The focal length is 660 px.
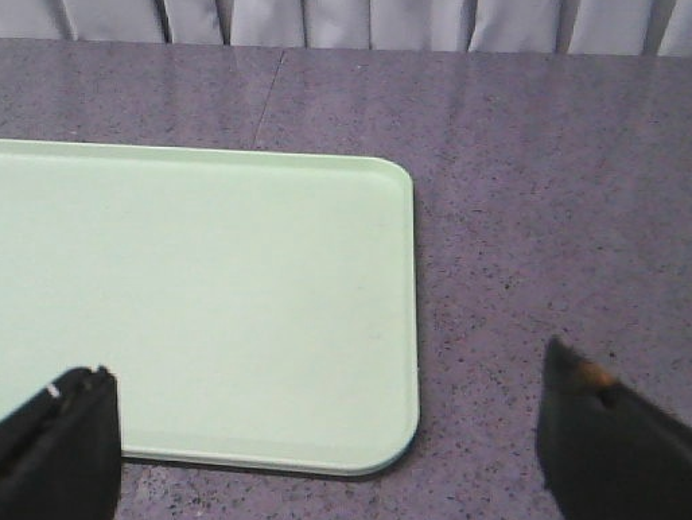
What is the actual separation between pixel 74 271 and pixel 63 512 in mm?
342

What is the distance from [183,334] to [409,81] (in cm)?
38.0

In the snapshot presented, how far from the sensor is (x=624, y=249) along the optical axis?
451mm

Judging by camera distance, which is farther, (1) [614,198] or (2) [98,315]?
(1) [614,198]

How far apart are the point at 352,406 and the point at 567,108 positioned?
389 millimetres

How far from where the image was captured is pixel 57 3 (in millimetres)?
695

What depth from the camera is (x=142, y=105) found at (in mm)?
598

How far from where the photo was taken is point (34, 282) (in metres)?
0.402

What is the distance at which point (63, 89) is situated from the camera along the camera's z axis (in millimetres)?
621

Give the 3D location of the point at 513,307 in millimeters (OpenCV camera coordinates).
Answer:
(100, 28, 406)

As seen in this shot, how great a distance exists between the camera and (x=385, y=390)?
35.2 cm

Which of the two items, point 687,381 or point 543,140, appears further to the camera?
point 543,140

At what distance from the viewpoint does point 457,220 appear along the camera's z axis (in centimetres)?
47.2

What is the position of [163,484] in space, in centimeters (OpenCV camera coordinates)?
(-8.5, 10.3, 31.0)

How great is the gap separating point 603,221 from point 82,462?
43.7 cm

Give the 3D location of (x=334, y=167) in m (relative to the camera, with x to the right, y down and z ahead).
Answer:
(-0.009, -0.071, 0.509)

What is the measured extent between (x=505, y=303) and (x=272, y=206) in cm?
17.3

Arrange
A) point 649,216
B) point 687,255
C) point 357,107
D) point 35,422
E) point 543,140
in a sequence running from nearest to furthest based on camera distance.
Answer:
point 35,422
point 687,255
point 649,216
point 543,140
point 357,107

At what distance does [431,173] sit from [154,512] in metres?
0.321

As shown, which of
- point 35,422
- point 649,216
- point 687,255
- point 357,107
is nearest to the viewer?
point 35,422

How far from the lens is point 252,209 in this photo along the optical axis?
466mm

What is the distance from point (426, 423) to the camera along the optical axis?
13.40 inches

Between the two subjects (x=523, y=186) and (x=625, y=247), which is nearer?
(x=625, y=247)
